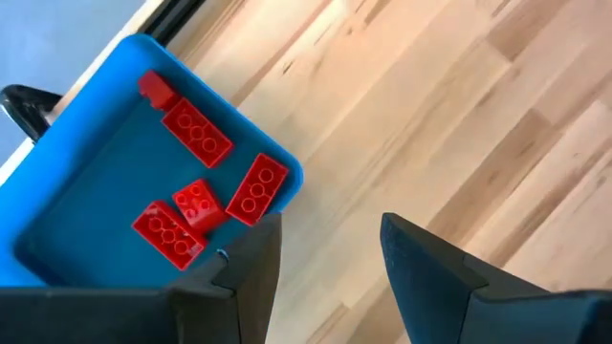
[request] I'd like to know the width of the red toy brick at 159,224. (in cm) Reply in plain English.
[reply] Width-wise, the red toy brick at 159,224 comes in at 3.6cm.
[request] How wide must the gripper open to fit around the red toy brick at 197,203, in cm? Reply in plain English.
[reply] The physical width of the red toy brick at 197,203 comes out to 3.4cm.
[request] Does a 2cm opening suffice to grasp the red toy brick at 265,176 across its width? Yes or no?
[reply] no
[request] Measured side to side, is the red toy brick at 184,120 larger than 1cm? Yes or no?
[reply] yes
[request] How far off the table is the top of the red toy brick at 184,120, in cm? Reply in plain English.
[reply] Measured up from the table, the highest point of the red toy brick at 184,120 is at 2.7cm.
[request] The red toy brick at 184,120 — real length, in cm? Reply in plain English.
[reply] Measured along its longest side, the red toy brick at 184,120 is about 6.7cm.
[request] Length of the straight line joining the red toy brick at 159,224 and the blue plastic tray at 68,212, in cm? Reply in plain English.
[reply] The real-world distance between the red toy brick at 159,224 and the blue plastic tray at 68,212 is approximately 10.6cm.
